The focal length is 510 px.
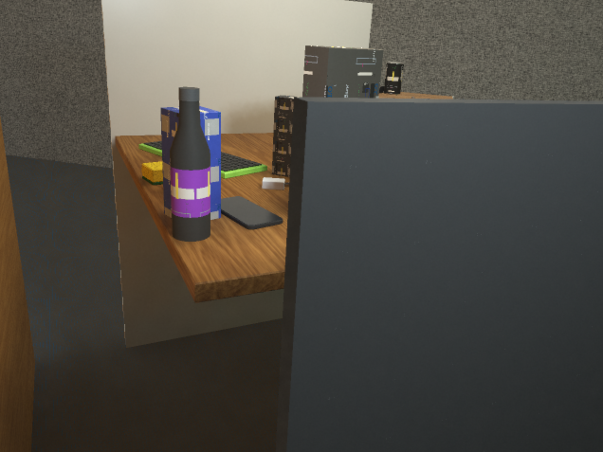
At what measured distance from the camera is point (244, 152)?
1.406m

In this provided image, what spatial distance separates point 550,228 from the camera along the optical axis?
418mm

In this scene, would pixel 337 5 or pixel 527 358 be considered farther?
pixel 337 5

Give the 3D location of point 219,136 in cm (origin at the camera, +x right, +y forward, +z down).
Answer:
(-13.7, 85.2, -14.9)

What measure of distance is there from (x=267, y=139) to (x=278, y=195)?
578 millimetres

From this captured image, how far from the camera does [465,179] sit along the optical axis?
36.0 centimetres

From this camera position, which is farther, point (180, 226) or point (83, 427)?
point (83, 427)

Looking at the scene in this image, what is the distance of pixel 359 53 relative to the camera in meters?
0.968

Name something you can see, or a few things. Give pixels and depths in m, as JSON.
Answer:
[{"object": "phone", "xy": [248, 213], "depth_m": 0.912}, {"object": "bottle", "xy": [190, 171], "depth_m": 0.759}, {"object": "charger", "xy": [274, 184], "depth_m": 1.081}]

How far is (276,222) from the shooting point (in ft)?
2.905

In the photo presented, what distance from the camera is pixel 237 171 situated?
116.1 centimetres

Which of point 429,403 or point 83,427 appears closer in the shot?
point 429,403

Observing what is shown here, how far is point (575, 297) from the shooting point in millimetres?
469

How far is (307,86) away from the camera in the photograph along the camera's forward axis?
0.936 metres

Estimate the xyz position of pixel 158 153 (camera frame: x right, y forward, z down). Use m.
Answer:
(-0.363, 1.301, -0.184)

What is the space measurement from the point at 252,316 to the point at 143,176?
0.955 meters

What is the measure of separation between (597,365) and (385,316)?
0.306 meters

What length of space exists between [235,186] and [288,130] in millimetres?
183
